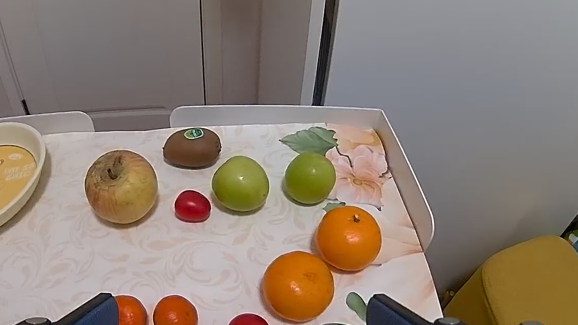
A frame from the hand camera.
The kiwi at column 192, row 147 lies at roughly 419 mm from the camera.
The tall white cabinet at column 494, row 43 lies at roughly 458 mm from the camera.
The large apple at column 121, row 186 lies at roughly 343 mm from the camera.
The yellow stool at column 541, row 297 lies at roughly 669 mm from the camera.
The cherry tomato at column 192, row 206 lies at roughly 374 mm from the camera.
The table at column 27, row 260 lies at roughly 346 mm from the camera.
